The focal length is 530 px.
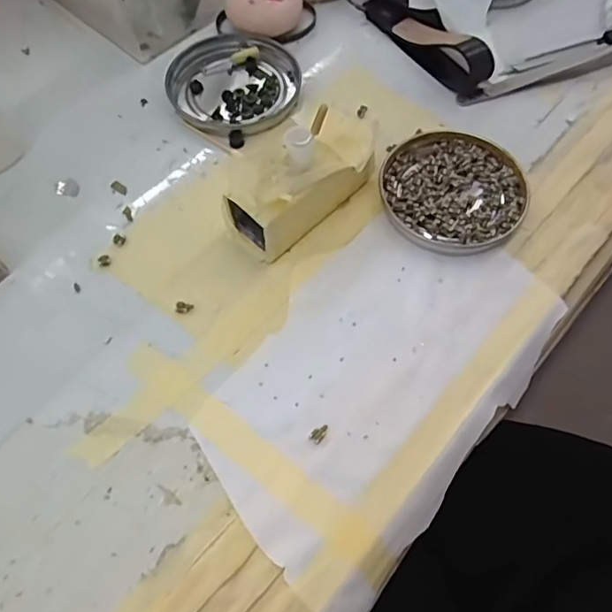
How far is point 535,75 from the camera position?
13.00 inches

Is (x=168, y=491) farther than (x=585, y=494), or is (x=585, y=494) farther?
(x=585, y=494)

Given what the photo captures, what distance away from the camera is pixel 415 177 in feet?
0.959

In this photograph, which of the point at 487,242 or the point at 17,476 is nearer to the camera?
the point at 17,476

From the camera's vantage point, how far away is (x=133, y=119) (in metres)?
0.327

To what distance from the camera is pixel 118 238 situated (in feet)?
0.932

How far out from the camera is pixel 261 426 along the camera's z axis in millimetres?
234

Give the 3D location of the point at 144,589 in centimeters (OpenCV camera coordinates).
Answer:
(-6.2, 11.0, 20.7)

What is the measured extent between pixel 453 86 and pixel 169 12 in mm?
183

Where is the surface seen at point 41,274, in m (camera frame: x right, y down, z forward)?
(-0.133, -0.015, 0.277)

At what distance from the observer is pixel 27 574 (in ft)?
0.700

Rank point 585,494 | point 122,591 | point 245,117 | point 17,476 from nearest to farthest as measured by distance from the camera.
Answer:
1. point 122,591
2. point 17,476
3. point 245,117
4. point 585,494

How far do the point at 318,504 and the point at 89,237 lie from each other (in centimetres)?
18.1

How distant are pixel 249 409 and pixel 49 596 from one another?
0.340 ft

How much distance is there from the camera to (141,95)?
33.5 centimetres

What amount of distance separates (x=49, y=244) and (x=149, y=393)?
102 millimetres

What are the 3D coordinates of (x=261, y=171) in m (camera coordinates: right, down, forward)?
(-0.021, -0.065, 0.260)

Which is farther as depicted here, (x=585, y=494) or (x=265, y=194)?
(x=585, y=494)

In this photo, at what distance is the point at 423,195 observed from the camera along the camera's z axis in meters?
0.285

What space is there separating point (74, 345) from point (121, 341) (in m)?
0.022

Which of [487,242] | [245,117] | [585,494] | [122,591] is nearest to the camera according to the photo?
[122,591]

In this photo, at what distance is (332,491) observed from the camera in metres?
0.219

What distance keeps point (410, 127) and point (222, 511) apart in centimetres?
23.5
